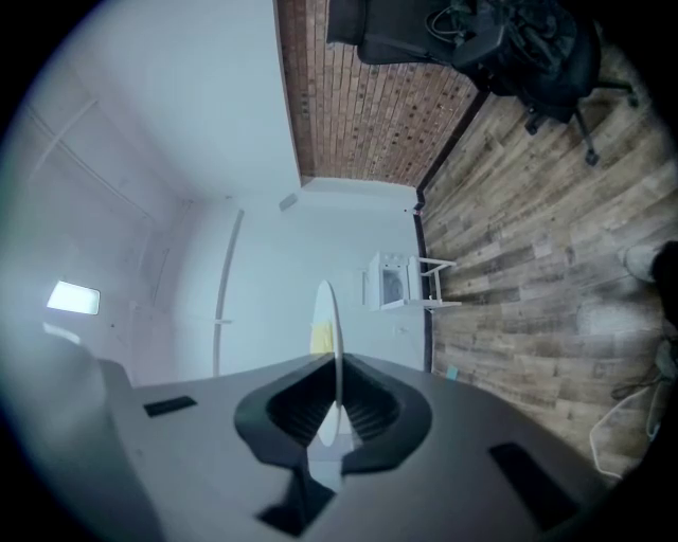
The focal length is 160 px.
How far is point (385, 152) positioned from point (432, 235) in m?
0.885

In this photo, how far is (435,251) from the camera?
135.8cm

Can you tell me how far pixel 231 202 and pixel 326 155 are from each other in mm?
1123

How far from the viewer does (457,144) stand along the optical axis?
0.930 meters

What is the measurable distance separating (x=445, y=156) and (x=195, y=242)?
2.557m

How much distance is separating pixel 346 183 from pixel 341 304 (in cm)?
118.6

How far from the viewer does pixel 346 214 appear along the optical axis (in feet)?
5.144

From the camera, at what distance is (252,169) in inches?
46.18

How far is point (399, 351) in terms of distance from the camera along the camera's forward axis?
1.255 meters

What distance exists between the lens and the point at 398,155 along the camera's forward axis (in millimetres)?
1176

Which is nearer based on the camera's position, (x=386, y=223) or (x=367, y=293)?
(x=367, y=293)

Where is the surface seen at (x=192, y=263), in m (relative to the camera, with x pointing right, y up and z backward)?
(-1.485, 0.071, -1.262)

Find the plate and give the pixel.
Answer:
(325, 318)

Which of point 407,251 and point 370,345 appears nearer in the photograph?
point 370,345

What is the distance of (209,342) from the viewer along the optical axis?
43.44 inches

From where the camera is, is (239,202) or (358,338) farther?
(239,202)

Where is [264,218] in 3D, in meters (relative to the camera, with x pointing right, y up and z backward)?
(-0.775, 0.527, -1.499)

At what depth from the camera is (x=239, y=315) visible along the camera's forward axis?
1.243m
